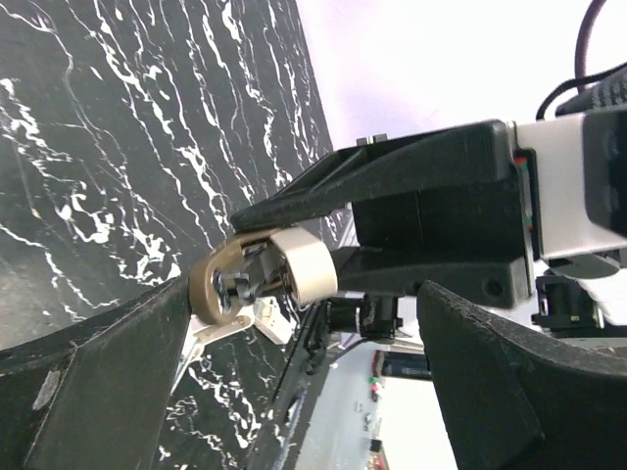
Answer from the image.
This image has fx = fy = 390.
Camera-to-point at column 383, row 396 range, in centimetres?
~106.3 cm.
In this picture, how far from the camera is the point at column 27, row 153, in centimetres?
~23.4 cm.
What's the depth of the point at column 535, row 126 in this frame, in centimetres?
~15.1 cm.
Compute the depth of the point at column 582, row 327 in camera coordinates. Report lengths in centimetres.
~43.8 cm.
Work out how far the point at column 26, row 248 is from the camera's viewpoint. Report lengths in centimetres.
~23.2 cm.
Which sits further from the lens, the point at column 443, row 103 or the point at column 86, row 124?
The point at column 443, row 103.
